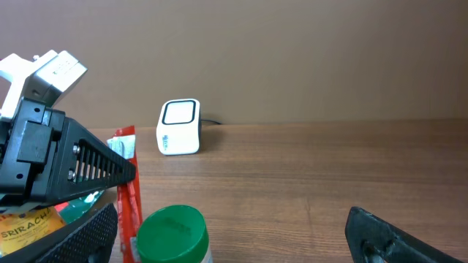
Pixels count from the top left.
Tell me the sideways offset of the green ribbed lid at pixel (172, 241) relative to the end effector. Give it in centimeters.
5.3 centimeters to the left
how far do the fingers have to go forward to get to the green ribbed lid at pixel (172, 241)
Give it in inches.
3.2 inches
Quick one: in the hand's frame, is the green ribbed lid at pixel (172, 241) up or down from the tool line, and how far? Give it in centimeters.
10.8 centimeters down
